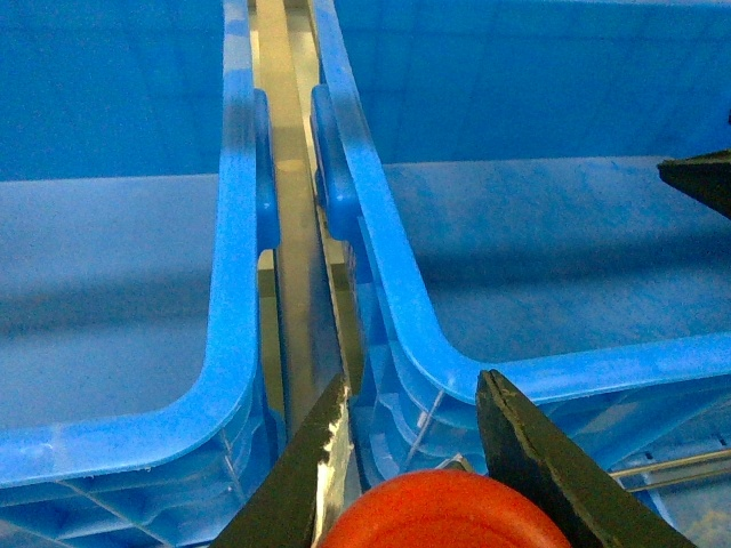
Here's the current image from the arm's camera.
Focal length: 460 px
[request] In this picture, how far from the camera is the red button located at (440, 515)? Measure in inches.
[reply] 2.5
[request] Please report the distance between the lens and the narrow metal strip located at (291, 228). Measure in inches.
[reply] 15.0
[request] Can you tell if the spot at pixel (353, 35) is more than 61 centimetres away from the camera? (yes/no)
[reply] no
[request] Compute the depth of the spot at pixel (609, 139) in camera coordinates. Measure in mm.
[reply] 484
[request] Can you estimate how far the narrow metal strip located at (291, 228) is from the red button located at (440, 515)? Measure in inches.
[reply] 13.2
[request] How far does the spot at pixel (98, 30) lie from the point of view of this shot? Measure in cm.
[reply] 30.9
